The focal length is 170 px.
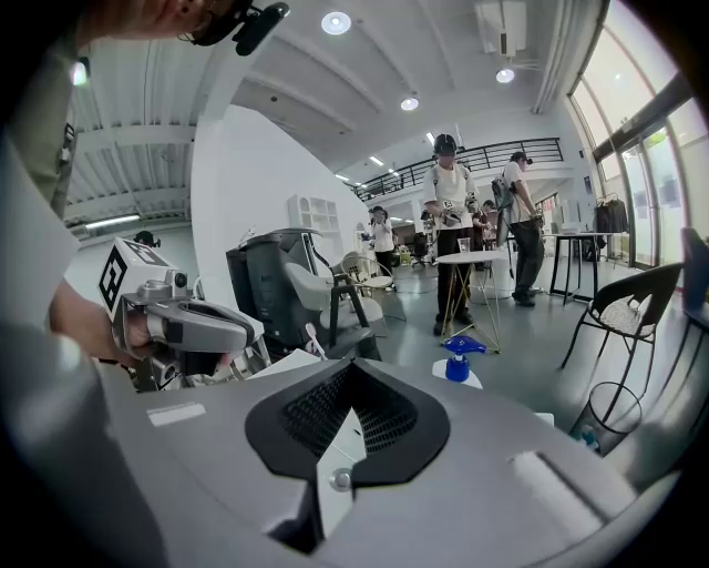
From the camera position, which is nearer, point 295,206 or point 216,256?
point 216,256

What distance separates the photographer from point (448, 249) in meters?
1.376

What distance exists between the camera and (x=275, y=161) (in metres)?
2.366

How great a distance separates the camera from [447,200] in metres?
1.230

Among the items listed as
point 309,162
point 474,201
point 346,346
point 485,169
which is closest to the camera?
point 346,346

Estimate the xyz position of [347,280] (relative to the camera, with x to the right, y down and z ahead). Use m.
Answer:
(-0.059, 0.006, 1.247)

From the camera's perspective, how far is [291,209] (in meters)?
2.630

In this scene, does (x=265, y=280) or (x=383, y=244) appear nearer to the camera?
(x=265, y=280)

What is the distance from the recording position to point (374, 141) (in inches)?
208.87

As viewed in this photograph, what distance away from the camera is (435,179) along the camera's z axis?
48.38 inches

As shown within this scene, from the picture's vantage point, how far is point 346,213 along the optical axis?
12.298 ft

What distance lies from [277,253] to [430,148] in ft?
24.949

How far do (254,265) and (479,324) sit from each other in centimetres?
204.4

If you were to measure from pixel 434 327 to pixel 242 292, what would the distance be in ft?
6.341

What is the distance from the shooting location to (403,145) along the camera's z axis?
5.494 metres

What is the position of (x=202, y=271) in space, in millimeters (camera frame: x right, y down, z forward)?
(-1270, -67, 1105)

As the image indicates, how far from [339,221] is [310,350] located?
114.82 inches
